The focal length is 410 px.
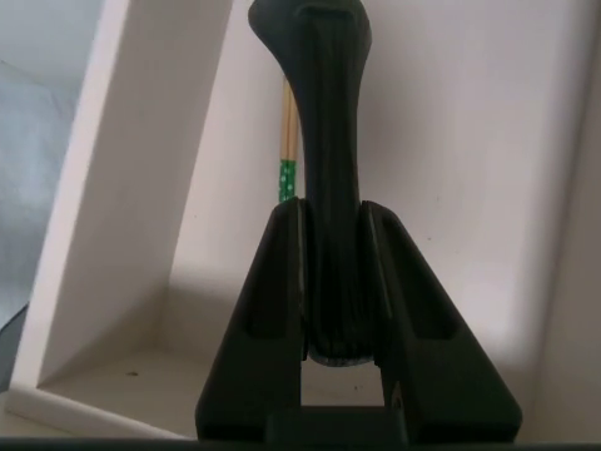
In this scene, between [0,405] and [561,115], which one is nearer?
[0,405]

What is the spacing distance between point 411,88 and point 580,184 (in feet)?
0.525

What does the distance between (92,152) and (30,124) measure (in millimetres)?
843

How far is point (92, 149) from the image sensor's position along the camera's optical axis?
25.3cm

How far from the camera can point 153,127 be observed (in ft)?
1.031

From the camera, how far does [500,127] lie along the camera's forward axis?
354 mm

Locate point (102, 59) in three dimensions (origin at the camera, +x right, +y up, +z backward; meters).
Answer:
(-0.125, 0.105, -0.257)

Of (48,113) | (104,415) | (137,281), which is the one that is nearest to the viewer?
(104,415)

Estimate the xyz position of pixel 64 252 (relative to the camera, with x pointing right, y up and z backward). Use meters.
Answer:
(-0.144, -0.016, -0.248)

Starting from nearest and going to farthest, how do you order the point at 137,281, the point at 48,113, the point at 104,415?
the point at 104,415 → the point at 137,281 → the point at 48,113

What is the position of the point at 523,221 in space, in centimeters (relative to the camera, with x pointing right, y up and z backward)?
(19.1, 0.4, -34.5)

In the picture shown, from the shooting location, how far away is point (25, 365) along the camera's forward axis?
9.55 inches

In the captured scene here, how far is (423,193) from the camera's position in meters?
0.361

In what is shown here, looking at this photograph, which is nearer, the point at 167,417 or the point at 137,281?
the point at 167,417

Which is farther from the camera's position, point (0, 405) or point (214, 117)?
point (214, 117)

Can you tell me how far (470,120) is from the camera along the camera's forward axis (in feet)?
1.177

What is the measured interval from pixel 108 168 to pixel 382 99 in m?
0.240

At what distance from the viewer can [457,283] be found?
0.350 meters

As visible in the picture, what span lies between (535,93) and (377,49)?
0.143m

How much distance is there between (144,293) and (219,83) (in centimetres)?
20.9

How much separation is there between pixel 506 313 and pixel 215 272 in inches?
10.15

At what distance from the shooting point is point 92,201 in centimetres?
26.3

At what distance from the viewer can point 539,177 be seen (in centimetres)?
34.7
